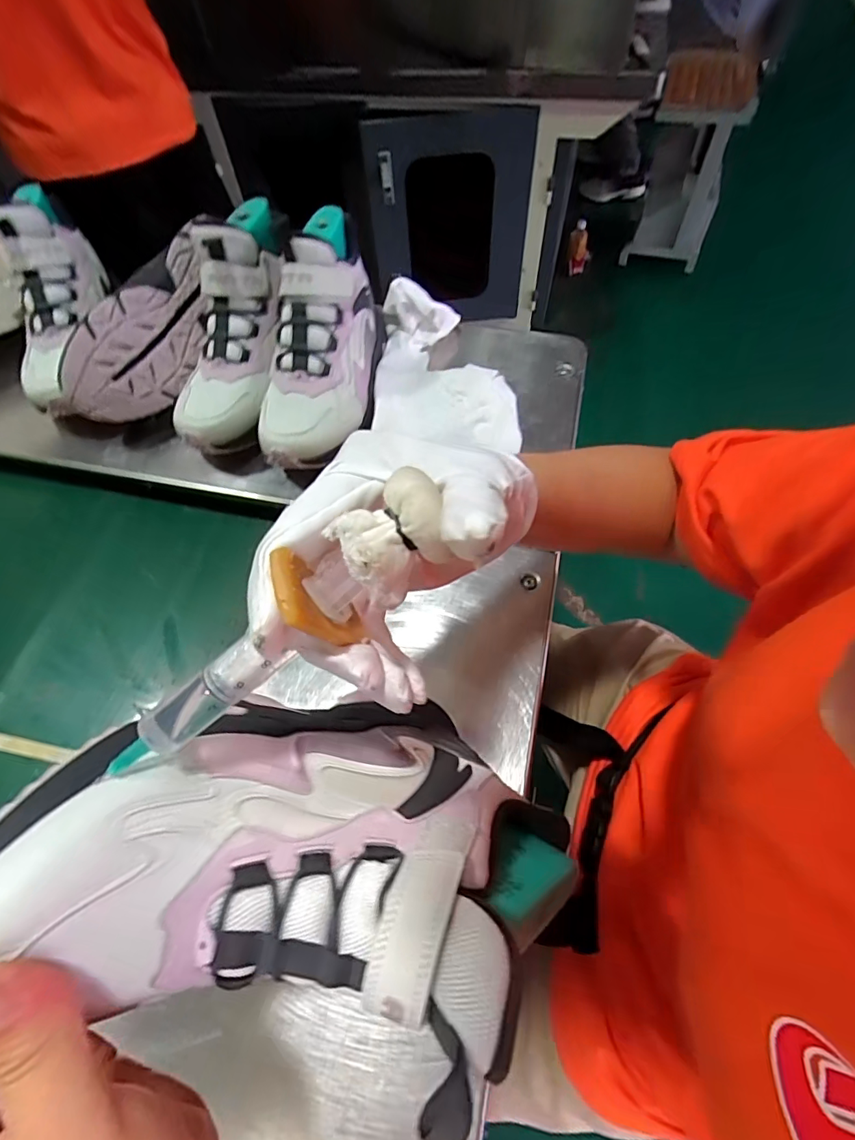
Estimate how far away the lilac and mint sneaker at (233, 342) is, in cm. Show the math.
Edges: (244, 202), (221, 453)
Real size parallel to the image plane ≈ 22.9 cm
Apparent size = √((244 − 221)² + (453 − 202)²) = 252 px
Focal length ≈ 490 px
Depth = focal length × real size ÷ apparent size = 490 × 22.9 ÷ 252 = 44.5 cm
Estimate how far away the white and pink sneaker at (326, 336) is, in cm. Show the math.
Edges: (339, 206), (299, 470)
Real size parallel to the image plane ≈ 24.4 cm
Apparent size = √((339 − 299)² + (470 − 206)²) = 267 px
Depth = focal length × real size ÷ apparent size = 490 × 24.4 ÷ 267 = 44.8 cm
